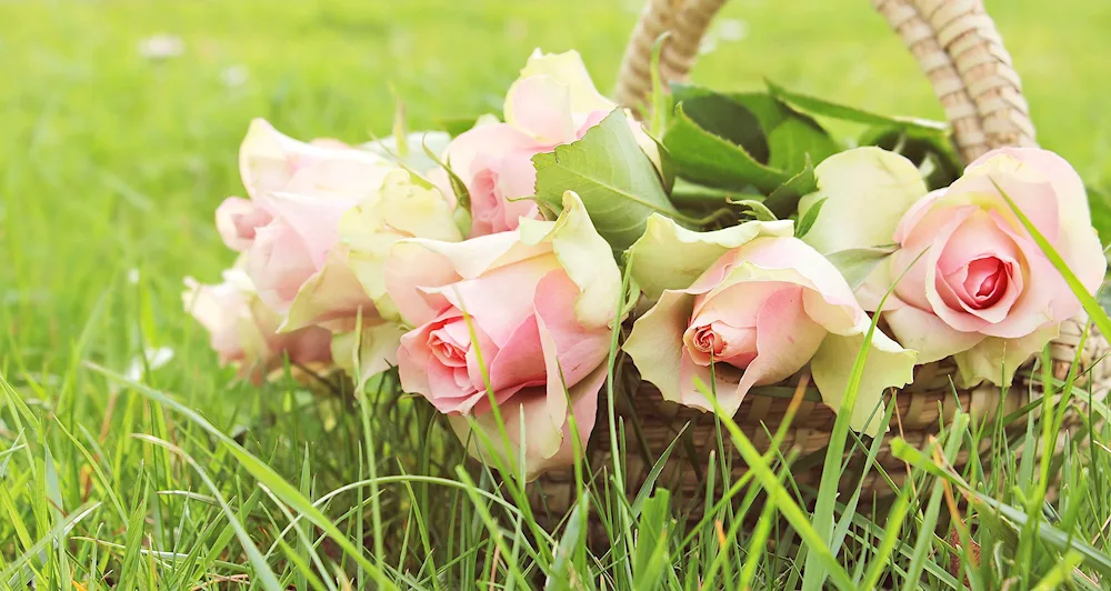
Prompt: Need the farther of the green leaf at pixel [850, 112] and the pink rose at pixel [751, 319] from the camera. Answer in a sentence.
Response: Out of the green leaf at pixel [850, 112] and the pink rose at pixel [751, 319], the one further from the camera is the green leaf.

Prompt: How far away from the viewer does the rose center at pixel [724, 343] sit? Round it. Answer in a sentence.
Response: Looking through the camera, the rose center at pixel [724, 343] is about 43 centimeters away.

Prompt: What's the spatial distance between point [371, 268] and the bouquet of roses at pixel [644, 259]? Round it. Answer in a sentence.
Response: The vector from point [371, 268] to the bouquet of roses at pixel [644, 259] has a length of 9 centimeters.

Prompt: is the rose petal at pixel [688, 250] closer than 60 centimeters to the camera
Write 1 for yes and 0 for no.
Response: 1

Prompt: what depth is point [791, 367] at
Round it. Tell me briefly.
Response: The camera's distance to point [791, 367] comes out to 44 centimeters.

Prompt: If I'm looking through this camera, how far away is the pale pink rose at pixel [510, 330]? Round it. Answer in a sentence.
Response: The photo places the pale pink rose at pixel [510, 330] at a depth of 43 centimeters.

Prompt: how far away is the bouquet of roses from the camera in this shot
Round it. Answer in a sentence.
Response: From the viewpoint of this photo, the bouquet of roses is 45 centimeters away.

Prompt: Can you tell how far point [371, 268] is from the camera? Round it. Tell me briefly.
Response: The camera is separated from point [371, 268] by 47 centimeters.

